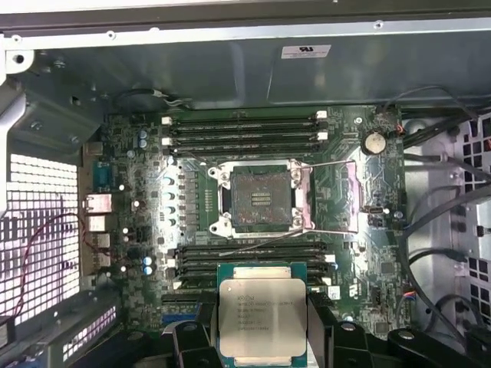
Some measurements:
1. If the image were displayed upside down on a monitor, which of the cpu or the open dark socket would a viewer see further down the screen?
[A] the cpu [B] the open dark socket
B
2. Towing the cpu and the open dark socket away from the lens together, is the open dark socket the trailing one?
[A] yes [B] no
B
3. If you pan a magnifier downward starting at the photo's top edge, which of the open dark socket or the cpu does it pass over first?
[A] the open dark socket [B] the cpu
A
